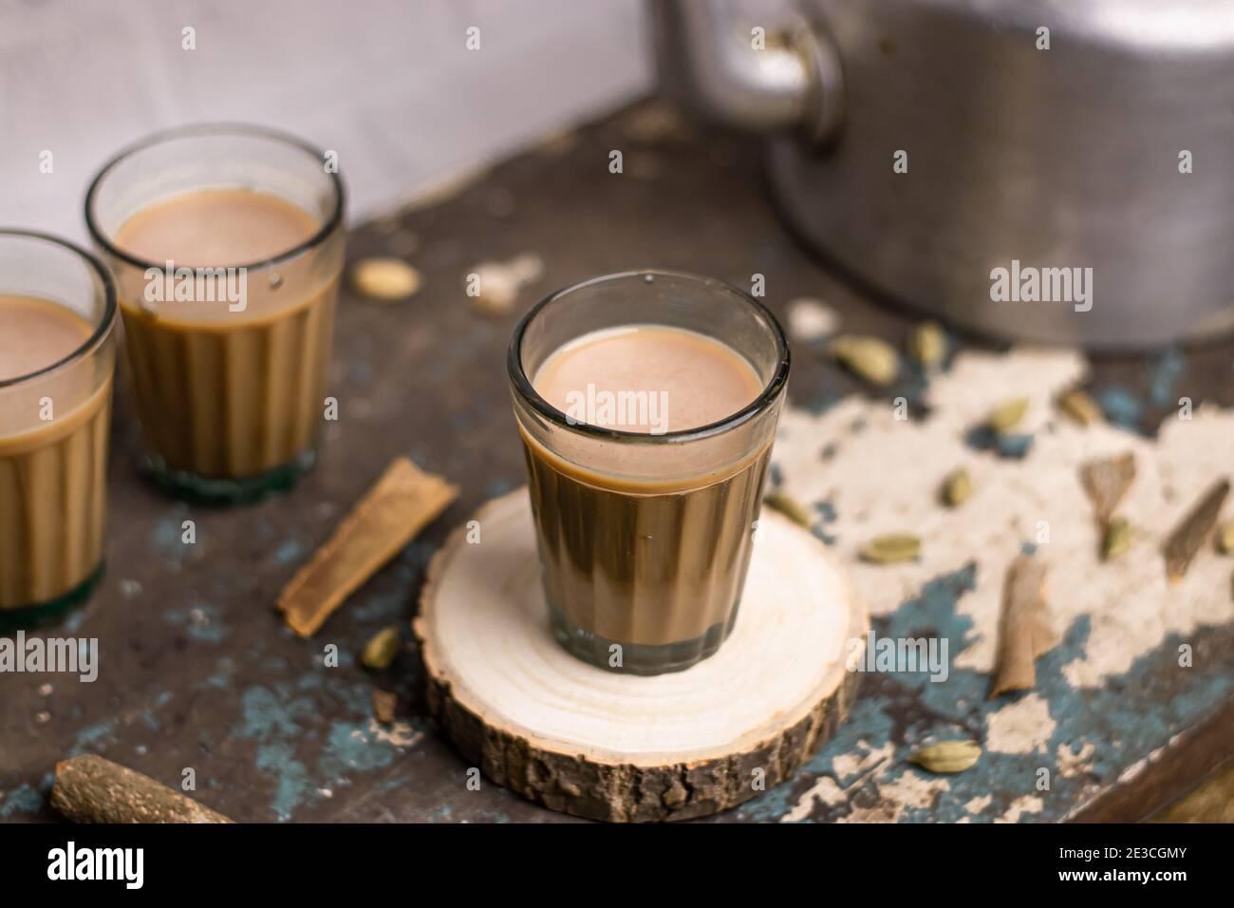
Quick one: is the glass cup of chai at pixel (648, 460) under 1 in wide?
[A] Yes [B] No
[B] No
Quick one: is the wooden slice coaster at pixel (636, 714) under 9 in wide?
[A] Yes [B] No
[A] Yes
How much jaw opening does the wooden stick at pixel (364, 542) require?
0.6 in
distance from the glass rim at pixel (646, 436) to the green tinted glass base at pixel (637, 652)?
[A] 2.7 in [B] 1.9 in
[A] 2.7 in
